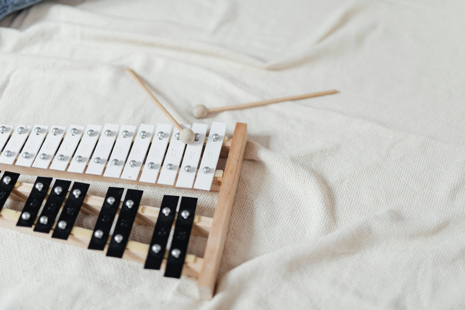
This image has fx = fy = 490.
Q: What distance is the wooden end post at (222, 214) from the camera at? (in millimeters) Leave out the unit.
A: 523
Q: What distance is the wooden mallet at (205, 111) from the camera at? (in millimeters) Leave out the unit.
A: 645
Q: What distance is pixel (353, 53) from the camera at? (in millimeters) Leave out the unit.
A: 712
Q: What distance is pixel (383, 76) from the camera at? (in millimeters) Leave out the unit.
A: 682
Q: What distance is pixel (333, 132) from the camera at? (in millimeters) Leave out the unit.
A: 628
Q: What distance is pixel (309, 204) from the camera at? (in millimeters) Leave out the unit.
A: 566
